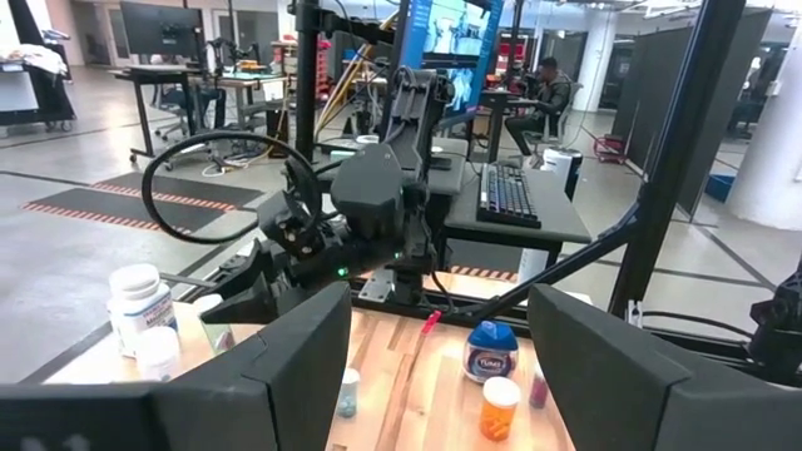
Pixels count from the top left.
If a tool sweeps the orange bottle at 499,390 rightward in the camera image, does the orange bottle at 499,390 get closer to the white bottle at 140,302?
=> no
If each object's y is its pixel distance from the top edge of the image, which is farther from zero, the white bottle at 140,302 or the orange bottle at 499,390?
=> the orange bottle
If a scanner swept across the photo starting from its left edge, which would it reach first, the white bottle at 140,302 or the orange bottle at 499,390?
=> the white bottle
